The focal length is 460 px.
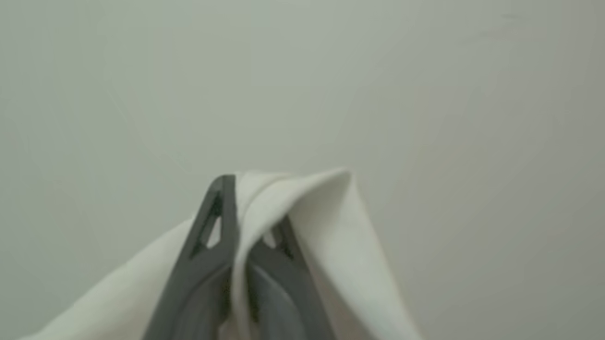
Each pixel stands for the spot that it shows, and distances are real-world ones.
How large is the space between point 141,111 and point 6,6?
288mm

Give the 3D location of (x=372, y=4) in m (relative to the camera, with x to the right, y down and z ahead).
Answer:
(0.090, -0.214, 0.580)

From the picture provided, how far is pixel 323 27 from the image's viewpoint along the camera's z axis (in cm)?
59.4

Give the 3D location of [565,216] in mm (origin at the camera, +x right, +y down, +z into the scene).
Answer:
(326, 56, 611)

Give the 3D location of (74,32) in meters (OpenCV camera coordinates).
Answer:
(-0.349, -0.208, 0.639)

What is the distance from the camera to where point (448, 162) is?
609mm

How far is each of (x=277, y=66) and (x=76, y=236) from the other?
428 mm

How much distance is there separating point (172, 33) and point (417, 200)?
1.335ft

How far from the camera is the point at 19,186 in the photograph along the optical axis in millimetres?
713

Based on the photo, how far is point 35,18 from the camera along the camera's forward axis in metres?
0.64

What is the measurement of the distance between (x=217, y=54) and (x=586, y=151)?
486mm

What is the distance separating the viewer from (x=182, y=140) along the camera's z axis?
64.4 centimetres

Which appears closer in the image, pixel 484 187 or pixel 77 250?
pixel 484 187

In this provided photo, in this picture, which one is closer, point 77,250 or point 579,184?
point 579,184

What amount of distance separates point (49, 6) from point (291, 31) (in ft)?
1.25

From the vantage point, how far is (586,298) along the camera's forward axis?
62.8cm

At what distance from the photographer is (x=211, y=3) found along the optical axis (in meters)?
0.61

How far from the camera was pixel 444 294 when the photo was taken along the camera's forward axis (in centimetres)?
61.5

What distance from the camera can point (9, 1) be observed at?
0.64 metres

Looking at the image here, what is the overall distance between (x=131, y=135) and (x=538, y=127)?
0.55m
